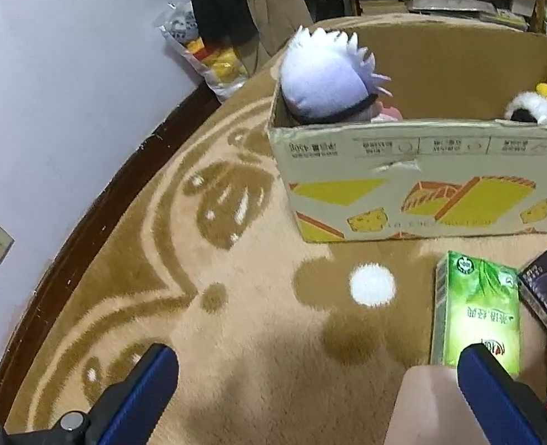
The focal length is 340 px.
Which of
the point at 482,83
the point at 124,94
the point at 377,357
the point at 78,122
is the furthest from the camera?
the point at 124,94

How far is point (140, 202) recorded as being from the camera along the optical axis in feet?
1.226

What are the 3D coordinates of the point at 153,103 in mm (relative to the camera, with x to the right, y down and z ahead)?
(-449, -439, 1163)

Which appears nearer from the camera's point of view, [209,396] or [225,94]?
[209,396]

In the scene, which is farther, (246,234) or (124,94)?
(124,94)

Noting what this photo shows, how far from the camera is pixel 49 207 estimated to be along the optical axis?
894 millimetres

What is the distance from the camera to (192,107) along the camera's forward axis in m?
1.314

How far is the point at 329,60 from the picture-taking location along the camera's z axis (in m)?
0.173

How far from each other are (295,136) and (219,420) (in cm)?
17.7

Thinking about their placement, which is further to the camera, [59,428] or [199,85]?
[199,85]

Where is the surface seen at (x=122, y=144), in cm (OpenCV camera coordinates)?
(-52.9, -27.4, 109.6)

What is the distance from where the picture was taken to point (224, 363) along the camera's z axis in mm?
216

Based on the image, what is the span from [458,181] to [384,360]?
0.120m

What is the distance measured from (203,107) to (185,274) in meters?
1.201

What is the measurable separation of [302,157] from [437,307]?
4.79 inches

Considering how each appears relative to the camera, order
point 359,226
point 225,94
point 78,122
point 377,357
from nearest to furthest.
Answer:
1. point 377,357
2. point 359,226
3. point 78,122
4. point 225,94

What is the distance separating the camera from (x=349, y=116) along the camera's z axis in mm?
189

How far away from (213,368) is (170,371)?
125mm

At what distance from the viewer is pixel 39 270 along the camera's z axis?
883 mm

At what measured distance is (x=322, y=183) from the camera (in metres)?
0.206

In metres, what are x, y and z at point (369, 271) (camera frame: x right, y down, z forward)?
(0.068, 0.035, 0.236)

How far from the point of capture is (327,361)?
20.1 cm

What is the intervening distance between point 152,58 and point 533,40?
1179 millimetres
